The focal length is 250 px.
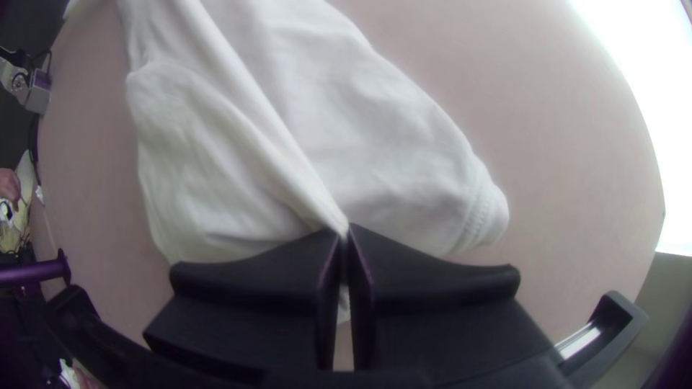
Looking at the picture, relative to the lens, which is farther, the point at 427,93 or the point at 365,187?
the point at 427,93

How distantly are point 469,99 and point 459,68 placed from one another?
0.023m

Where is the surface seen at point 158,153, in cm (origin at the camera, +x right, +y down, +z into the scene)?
(-12.3, -0.7, 12.8)

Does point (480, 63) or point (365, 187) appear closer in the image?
point (365, 187)

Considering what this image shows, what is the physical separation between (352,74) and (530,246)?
16.4 cm

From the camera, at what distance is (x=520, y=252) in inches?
5.17

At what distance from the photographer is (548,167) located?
0.442ft

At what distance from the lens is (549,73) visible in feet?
0.459

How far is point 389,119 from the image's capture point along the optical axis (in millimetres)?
125

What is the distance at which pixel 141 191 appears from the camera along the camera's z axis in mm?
145

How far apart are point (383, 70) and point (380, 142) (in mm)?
42

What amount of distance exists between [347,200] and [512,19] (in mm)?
196

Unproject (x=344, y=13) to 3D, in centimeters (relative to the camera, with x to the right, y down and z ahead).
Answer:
(-0.2, -10.6, 14.9)

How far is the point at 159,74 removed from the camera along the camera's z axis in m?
0.136

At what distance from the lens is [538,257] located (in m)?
0.130

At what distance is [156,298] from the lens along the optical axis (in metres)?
0.138

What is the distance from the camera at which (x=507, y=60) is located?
14.2 centimetres

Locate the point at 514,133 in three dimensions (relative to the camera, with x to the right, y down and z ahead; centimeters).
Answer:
(11.3, -2.1, 13.8)

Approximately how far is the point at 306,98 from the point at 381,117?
4.1 cm
